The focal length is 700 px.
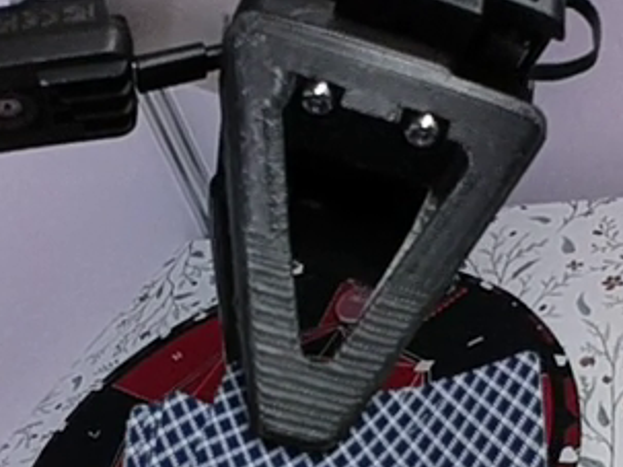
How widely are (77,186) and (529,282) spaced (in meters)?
0.513

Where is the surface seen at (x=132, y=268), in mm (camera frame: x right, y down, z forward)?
(-223, 41, 856)

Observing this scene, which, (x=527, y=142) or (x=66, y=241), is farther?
(x=66, y=241)

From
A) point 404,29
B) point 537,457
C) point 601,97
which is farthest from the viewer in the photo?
point 601,97

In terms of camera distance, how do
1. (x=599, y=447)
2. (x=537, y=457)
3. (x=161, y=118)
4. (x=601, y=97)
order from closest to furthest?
(x=537, y=457), (x=599, y=447), (x=601, y=97), (x=161, y=118)

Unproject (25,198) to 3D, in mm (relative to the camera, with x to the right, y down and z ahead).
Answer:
(-311, -44, 724)

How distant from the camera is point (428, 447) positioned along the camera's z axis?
0.101 m

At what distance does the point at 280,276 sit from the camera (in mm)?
123

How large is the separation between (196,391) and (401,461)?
0.540 meters

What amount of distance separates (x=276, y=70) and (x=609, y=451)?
364 mm

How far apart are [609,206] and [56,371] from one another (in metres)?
0.609

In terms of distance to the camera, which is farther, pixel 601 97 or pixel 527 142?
pixel 601 97

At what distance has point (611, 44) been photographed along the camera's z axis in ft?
2.090

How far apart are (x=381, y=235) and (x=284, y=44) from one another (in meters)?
0.054

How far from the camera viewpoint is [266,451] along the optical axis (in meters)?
0.107

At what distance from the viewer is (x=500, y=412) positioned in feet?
0.337

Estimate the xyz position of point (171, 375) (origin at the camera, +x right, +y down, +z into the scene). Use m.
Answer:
(-0.135, 0.134, 0.653)

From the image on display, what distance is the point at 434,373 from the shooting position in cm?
51.9

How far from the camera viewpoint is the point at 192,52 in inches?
6.71

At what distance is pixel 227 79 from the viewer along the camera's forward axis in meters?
0.131

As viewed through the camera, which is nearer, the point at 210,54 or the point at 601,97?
the point at 210,54

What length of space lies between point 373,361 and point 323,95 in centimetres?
5.1

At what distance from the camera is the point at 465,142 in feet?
0.435
